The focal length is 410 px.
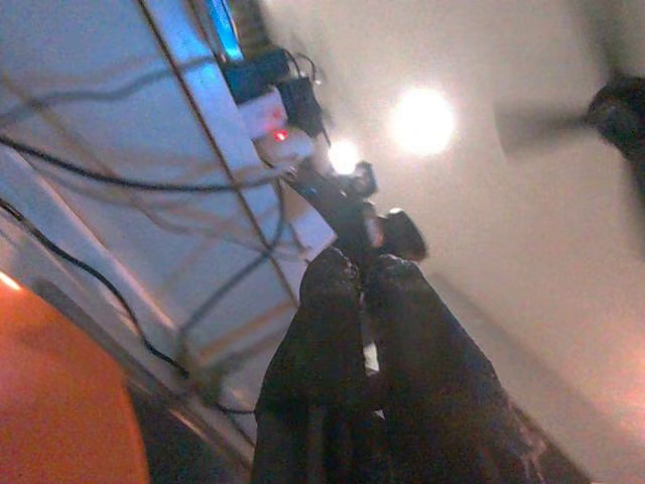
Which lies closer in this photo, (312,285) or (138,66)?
(312,285)

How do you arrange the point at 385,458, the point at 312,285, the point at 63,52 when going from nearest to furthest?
1. the point at 385,458
2. the point at 312,285
3. the point at 63,52

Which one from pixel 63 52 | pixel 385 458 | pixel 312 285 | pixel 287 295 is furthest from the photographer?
pixel 287 295

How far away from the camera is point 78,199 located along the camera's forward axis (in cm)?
41.0

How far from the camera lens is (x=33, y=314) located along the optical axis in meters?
0.235

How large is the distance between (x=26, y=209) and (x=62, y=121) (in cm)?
9.5

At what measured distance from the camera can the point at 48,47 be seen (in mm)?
326

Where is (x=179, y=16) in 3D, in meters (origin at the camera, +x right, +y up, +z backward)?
(-0.128, 0.200, -0.353)

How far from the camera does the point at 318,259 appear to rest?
91 millimetres

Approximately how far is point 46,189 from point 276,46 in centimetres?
29.2

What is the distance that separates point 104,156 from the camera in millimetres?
390

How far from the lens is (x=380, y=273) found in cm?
8.6

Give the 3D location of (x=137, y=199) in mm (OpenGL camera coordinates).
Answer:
(-201, 49, -433)

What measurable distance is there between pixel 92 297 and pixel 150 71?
0.804 ft

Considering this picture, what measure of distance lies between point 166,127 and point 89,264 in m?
0.176

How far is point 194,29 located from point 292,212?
0.224 metres

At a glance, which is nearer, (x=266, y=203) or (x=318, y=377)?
(x=318, y=377)

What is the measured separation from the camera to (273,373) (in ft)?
0.213

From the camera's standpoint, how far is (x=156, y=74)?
1.219 ft

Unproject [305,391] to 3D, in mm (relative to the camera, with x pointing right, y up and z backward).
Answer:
(-3, -22, -61)

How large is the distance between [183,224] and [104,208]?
84mm

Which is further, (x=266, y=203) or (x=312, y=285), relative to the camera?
(x=266, y=203)

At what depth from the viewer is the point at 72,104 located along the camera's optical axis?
13.87 inches
